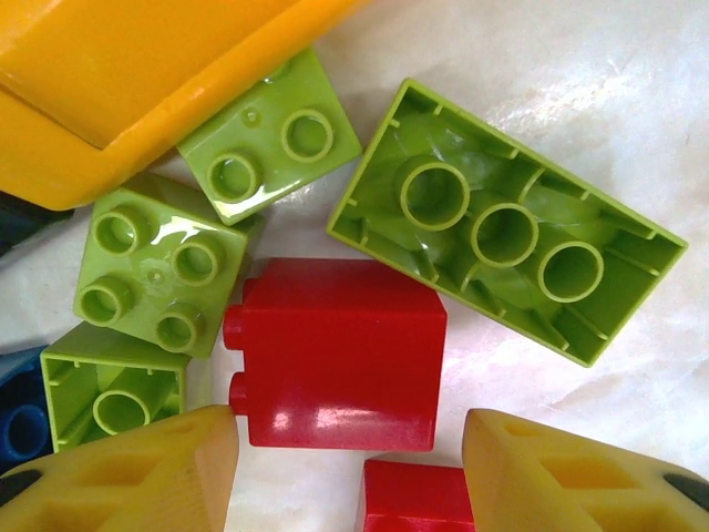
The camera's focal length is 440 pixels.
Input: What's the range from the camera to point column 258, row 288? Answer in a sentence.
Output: The camera sees point column 258, row 288 at a depth of 3.6 inches.
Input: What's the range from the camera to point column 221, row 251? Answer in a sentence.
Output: The camera sees point column 221, row 251 at a depth of 3.5 inches.
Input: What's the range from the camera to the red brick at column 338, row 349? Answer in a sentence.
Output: The camera sees the red brick at column 338, row 349 at a depth of 3.3 inches.
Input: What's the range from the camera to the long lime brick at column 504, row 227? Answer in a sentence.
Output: The camera sees the long lime brick at column 504, row 227 at a depth of 3.6 inches.
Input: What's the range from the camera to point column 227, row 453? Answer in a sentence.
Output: The camera sees point column 227, row 453 at a depth of 3.4 inches.
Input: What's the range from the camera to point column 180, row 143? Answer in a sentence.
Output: The camera sees point column 180, row 143 at a depth of 3.2 inches.
